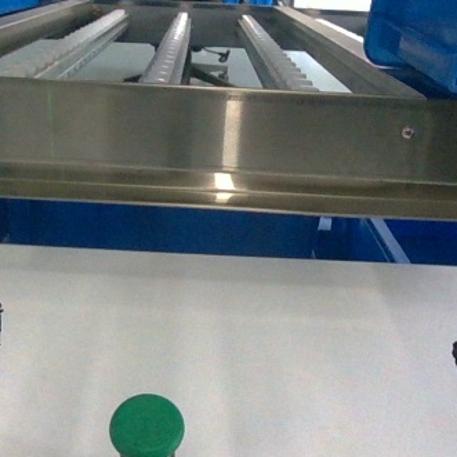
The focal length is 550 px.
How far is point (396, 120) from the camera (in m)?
0.38
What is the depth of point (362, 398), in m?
0.39
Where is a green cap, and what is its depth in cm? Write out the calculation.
Location: (148, 423)
Edges: (109, 428), (184, 428)
Span in the image = 184 - 109 = 75 px
Real span ≈ 3.7 cm
Distance = focal length * real span / span in the image = 550 * 3.7 / 75 = 27.1 cm
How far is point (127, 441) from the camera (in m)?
0.27
